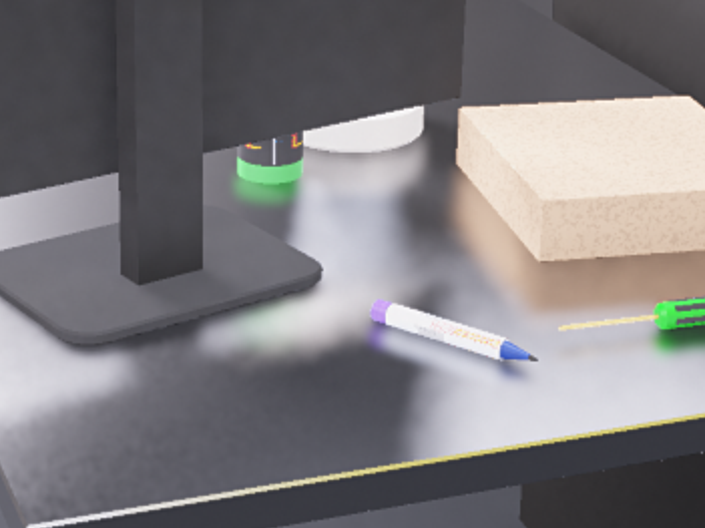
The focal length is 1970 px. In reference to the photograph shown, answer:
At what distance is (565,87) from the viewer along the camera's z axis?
6.283 ft

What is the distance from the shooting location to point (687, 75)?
2.149 metres

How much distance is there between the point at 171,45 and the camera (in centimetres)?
137.1

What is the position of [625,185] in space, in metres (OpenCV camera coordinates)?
(0.211, -0.061, 1.521)

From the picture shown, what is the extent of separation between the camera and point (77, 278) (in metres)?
1.433

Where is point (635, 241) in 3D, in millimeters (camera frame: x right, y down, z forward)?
(219, -17, 1521)

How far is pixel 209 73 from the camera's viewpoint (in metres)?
1.432

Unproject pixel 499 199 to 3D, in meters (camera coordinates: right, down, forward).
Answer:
(0.119, -0.052, 1.595)

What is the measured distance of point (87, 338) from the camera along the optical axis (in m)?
1.348

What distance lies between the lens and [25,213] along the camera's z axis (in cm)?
157.3

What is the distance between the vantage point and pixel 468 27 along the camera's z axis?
6.891 ft

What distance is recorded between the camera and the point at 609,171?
154.9cm
